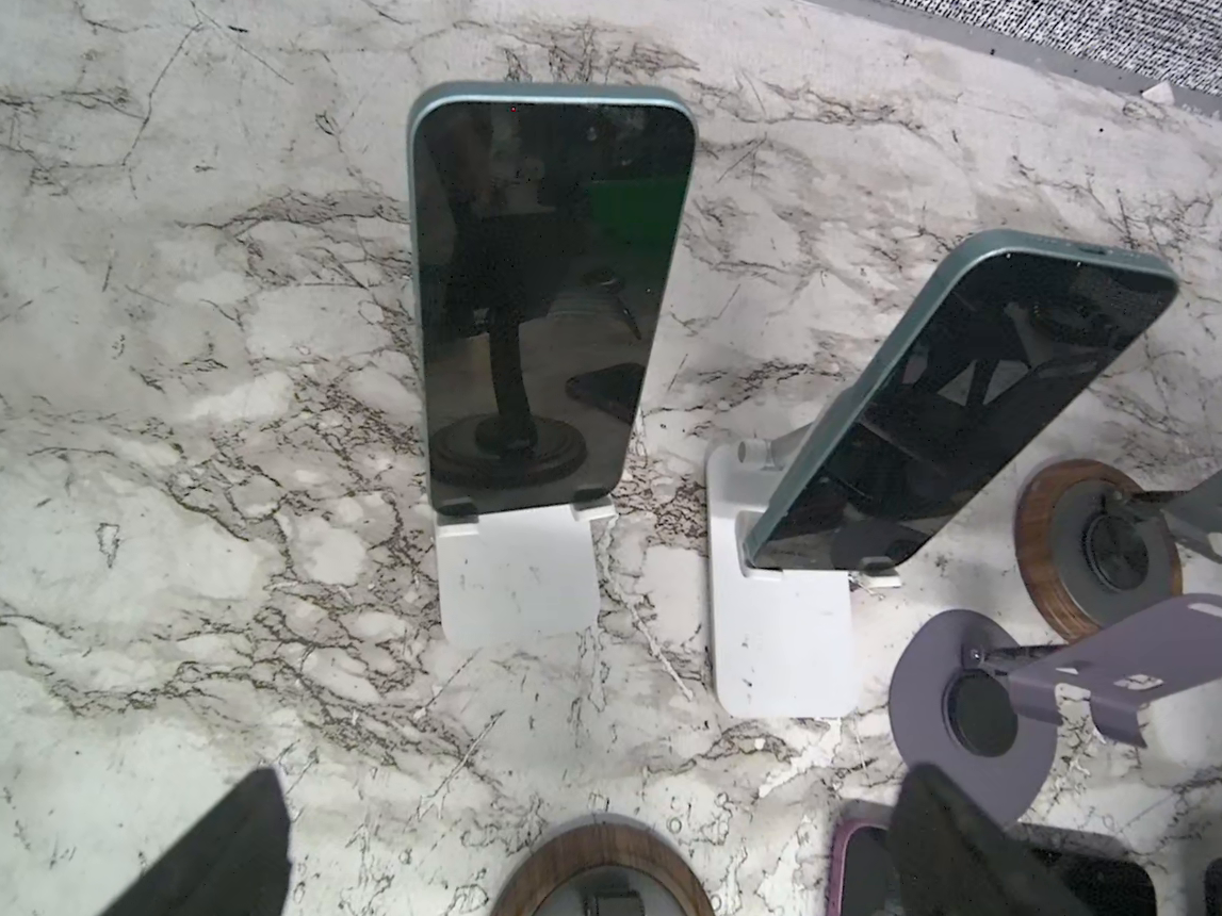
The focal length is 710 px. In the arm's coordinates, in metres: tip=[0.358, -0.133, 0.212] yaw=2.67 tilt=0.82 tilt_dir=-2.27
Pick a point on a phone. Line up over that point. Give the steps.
Phone: at (549, 300)
Going straight down, the gripper lands at: (461, 703)
Error right in the image ≈ 0.009 m
Error up in the image ≈ 0.104 m
Image right, in the arm's axes = (cos(yaw), sin(yaw)) = (cos(2.67), sin(2.67)) = (-0.891, 0.454)
Image up, in the arm's axes = (-sin(yaw), cos(yaw)) = (-0.454, -0.891)
Move = error right * image right + error up * image up = 0.009 * (-0.891, 0.454) + 0.104 * (-0.454, -0.891) = (-0.055, -0.089) m
New position = tip + move = (0.358, -0.133) + (-0.055, -0.089) = (0.303, -0.222) m
Distance to move = sqrt((-0.055)^2 + (-0.089)^2) = 0.105 m
Already lined up (within 0.02 m)? 0.105 >= 0.02, so no
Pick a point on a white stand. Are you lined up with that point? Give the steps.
White stand: at (517, 574)
Going straight down, the gripper lands at: (461, 703)
Error right in the image ≈ 0.020 m
Error up in the image ≈ 0.046 m
Image right, in the arm's axes = (cos(yaw), sin(yaw)) = (cos(2.67), sin(2.67)) = (-0.891, 0.454)
Image up, in the arm's axes = (-sin(yaw), cos(yaw)) = (-0.454, -0.891)
Move = error right * image right + error up * image up = 0.020 * (-0.891, 0.454) + 0.046 * (-0.454, -0.891) = (-0.039, -0.032) m
New position = tip + move = (0.358, -0.133) + (-0.039, -0.032) = (0.319, -0.165) m
Distance to move = sqrt((-0.039)^2 + (-0.032)^2) = 0.050 m
Lined up (within 0.02 m)? 0.050 >= 0.02, so no
